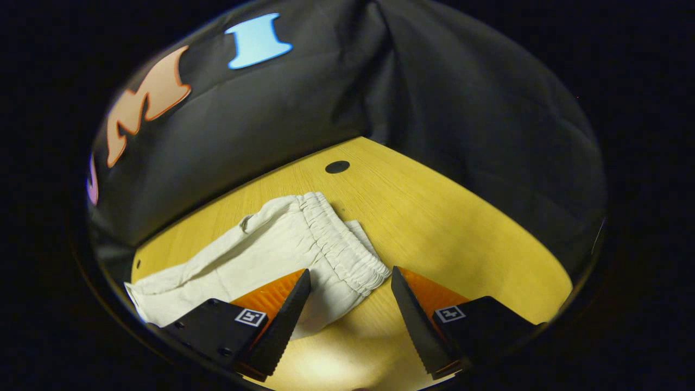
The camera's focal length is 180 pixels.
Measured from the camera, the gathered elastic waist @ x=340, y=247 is 17.3 centimeters away.
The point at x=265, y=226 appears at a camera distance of 20.8 centimeters.
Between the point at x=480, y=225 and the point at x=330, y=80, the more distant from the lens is the point at x=330, y=80.
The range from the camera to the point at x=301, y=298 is 11.1 centimeters.
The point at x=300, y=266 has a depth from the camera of 17.2 centimeters.
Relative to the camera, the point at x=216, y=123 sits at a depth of 28.2 centimeters.
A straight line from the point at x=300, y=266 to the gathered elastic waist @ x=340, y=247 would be 5.2 centimeters long.
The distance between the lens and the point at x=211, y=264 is 17.4 centimeters.
